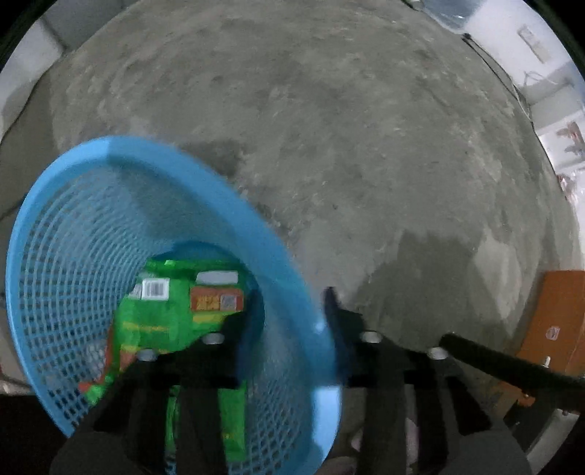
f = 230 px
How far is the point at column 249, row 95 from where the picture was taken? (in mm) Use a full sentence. The distance from the camera to the point at column 249, row 95 is 304 millimeters.
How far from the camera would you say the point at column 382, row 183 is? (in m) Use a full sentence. Relative to the camera, the point at column 382, row 183 sits at a depth of 0.311 meters.
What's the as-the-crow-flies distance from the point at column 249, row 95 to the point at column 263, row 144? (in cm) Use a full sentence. The point at column 249, row 95 and the point at column 263, row 144 are 10.1 centimeters apart.
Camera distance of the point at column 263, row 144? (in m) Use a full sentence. Looking through the camera, the point at column 263, row 144 is about 0.301 meters away.
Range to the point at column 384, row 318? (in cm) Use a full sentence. In this image, the depth of the point at column 384, row 318 is roughly 29.9 centimeters.
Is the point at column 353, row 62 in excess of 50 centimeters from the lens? no
